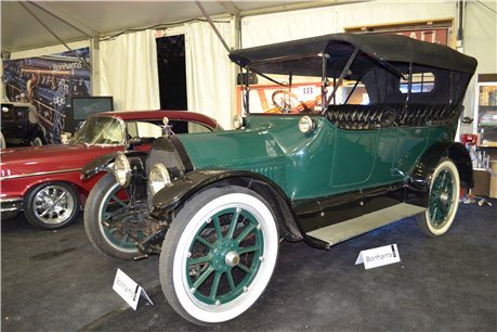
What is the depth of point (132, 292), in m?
2.29
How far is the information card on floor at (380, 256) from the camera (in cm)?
278.7
